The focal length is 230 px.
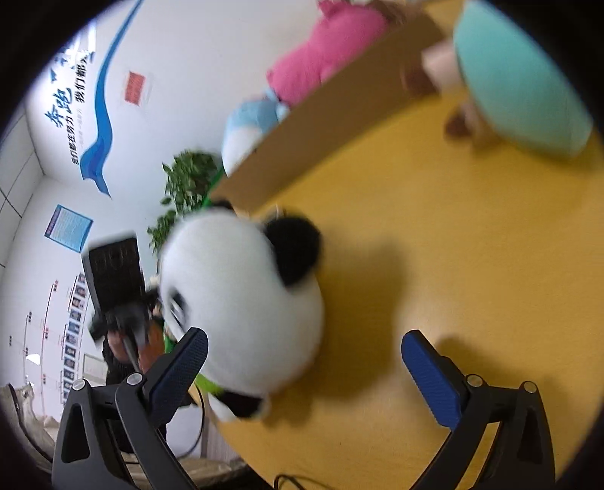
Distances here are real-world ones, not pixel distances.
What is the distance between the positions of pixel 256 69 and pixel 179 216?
1.091 metres

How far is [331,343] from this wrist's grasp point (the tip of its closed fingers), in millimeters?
85

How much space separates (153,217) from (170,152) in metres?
1.188

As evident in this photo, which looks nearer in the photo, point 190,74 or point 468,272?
point 468,272

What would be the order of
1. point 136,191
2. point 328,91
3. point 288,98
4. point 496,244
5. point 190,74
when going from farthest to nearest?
1. point 136,191
2. point 190,74
3. point 288,98
4. point 328,91
5. point 496,244

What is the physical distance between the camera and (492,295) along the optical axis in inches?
4.22

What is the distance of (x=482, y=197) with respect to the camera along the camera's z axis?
12.7 centimetres

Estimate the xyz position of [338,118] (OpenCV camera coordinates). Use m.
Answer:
(0.041, -0.169, 0.241)

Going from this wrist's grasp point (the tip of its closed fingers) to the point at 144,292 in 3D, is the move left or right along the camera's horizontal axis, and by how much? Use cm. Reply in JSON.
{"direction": "left", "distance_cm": 20.9}

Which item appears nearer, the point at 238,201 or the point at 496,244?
the point at 496,244

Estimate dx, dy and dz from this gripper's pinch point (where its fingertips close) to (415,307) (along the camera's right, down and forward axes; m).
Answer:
(0.078, -0.002, 0.021)

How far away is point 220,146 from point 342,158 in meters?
1.244

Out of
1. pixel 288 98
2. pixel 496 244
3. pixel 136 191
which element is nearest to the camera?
pixel 496 244

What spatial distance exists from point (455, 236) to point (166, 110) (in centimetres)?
147.2

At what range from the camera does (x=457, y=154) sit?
0.494ft

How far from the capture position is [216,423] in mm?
328

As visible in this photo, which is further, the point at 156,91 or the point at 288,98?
the point at 156,91

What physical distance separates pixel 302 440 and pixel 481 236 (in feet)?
0.770

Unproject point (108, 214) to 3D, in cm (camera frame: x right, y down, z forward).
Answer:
(-215.7, -49.7, 187.1)

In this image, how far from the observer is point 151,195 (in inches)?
69.50

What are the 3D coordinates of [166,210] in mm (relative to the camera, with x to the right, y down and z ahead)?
(-1380, -490, 2025)

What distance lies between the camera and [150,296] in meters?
0.259

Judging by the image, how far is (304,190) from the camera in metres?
0.336

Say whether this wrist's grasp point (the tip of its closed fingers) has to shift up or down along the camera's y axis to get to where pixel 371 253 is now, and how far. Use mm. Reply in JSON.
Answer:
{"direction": "up", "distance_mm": 42}

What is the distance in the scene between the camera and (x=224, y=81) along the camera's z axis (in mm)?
825

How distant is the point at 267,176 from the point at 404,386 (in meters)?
0.334

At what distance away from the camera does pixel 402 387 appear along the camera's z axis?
133 millimetres
